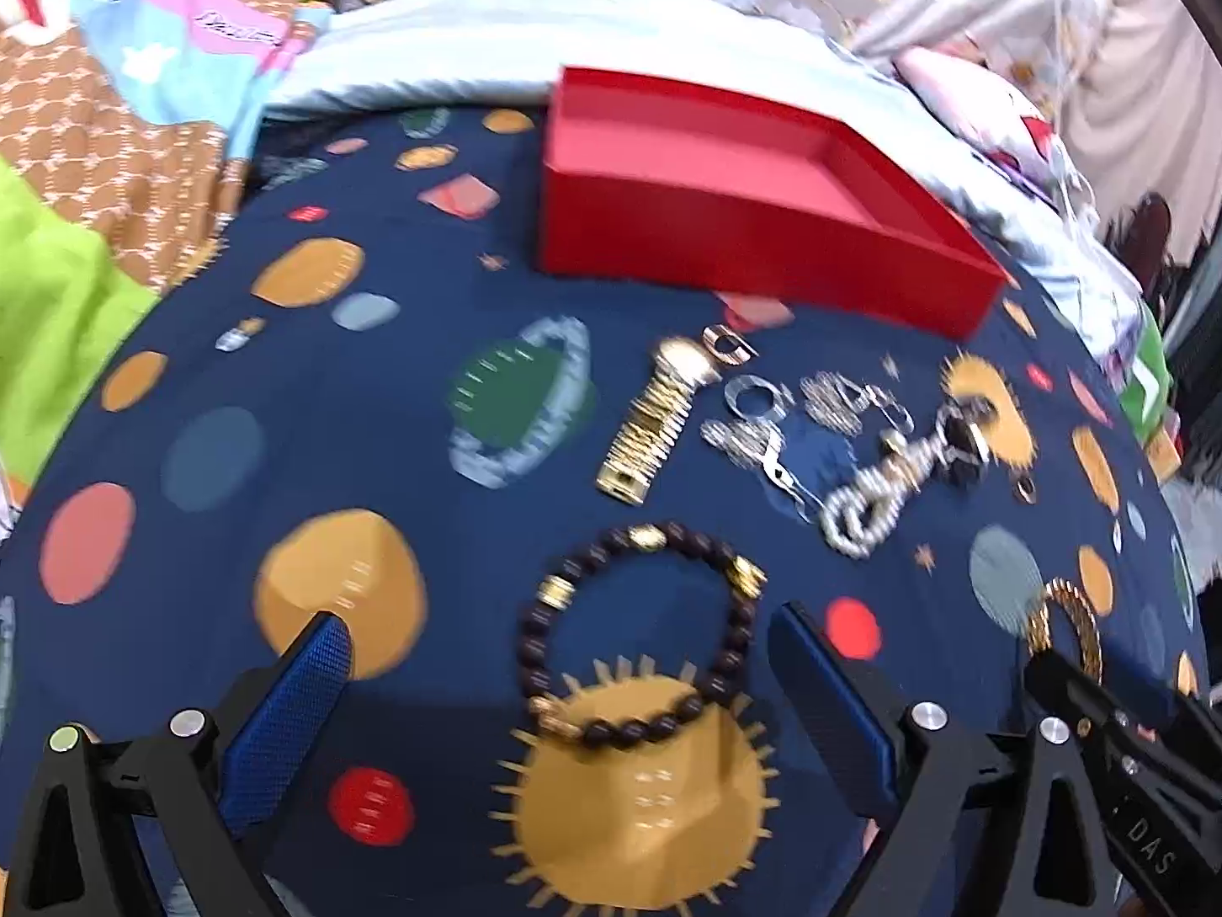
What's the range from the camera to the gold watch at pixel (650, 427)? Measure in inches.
6.5 inches.
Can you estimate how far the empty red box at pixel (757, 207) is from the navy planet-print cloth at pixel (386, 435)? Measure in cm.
16.1 centimetres.
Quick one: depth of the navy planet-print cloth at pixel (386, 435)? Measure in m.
0.157 metres.
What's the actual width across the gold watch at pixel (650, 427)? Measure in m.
0.019 metres.
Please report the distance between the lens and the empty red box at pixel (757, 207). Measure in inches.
6.9 inches.
